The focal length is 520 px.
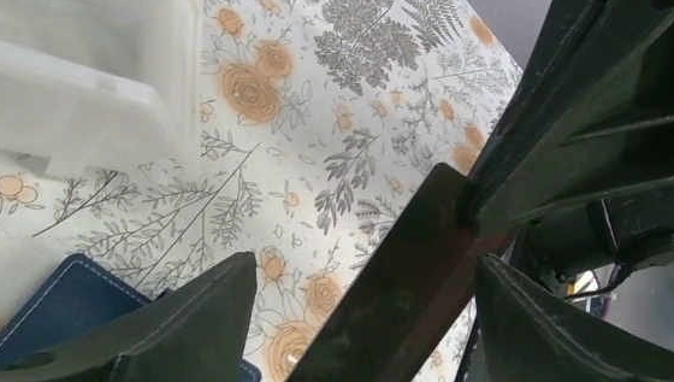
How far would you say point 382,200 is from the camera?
0.381 meters

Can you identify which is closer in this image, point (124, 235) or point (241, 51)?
point (124, 235)

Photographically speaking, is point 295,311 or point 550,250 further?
point 550,250

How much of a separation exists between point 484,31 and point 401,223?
1.742 feet

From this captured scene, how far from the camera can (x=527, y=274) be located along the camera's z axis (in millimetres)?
443

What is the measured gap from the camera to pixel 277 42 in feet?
1.251

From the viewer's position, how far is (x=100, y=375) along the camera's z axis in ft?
0.219

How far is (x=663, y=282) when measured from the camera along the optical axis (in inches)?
25.23

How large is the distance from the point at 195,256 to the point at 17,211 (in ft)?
0.269

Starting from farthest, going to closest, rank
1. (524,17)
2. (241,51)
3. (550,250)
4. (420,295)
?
(524,17), (550,250), (241,51), (420,295)

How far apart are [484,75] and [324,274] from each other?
34.8 cm

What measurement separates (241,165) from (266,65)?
0.286 ft

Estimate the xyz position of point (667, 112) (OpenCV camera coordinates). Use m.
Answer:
(0.099, -0.023, 0.147)

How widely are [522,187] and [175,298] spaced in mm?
98

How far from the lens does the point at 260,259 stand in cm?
29.9

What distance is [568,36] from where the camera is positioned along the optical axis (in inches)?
5.56

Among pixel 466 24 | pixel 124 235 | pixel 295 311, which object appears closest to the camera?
pixel 124 235

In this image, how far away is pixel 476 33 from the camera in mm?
593

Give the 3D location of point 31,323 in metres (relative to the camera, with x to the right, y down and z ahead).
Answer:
(-0.118, 0.051, 0.208)

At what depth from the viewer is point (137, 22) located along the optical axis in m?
0.306

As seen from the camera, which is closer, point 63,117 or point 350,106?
point 63,117

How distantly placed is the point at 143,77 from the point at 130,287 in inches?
4.99

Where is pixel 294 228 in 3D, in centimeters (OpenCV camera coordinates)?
(-2.6, 2.3, 32.3)
